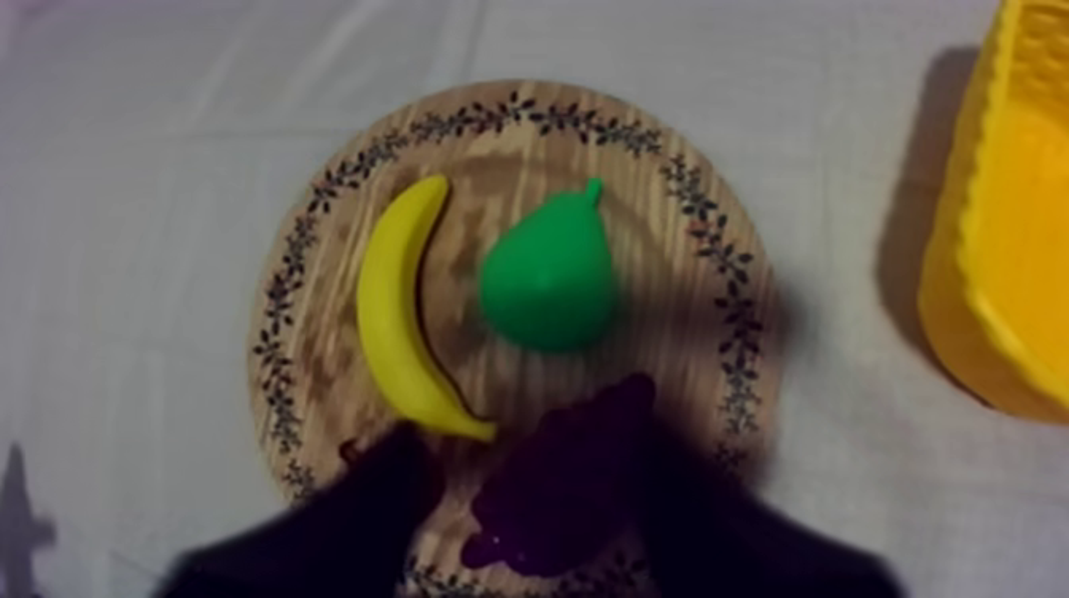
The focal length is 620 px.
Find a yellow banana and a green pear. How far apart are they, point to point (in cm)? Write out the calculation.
Yellow banana: at (400, 318), depth ≈ 31.3 cm
Green pear: at (549, 287), depth ≈ 28.6 cm
Difference in the image plane ≈ 7.9 cm
Depth difference = 31.3 − 28.6 = 2.7 cm
Distance = √(difference in the image plane² + depth difference²) = √(7.9² + 2.7²) = 8.3 cm
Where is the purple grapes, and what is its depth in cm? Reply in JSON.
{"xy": [565, 471], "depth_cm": 26.8}
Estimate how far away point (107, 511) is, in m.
0.36
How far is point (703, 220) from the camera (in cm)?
31.3
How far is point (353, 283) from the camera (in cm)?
35.2
